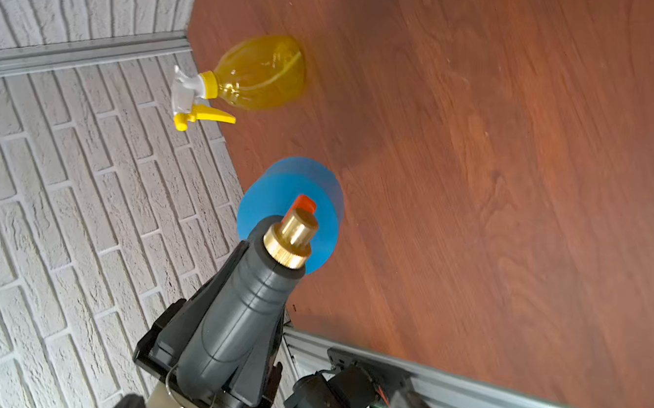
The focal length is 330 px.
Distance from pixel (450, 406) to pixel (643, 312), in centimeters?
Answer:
The real-world distance between pixel (643, 312) and pixel (450, 406) is approximately 25.3 centimeters.
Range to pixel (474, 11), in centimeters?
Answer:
In this image, the depth of pixel (474, 11) is roughly 30.5 centimeters.
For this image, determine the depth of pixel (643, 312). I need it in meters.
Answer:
From the lens, pixel (643, 312) is about 0.277 meters away.
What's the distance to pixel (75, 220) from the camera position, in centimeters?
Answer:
Looking through the camera, pixel (75, 220) is about 62.2 centimeters away.
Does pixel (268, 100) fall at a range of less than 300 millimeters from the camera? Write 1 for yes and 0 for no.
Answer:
0
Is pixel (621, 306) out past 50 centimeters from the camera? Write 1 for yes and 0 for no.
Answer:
0
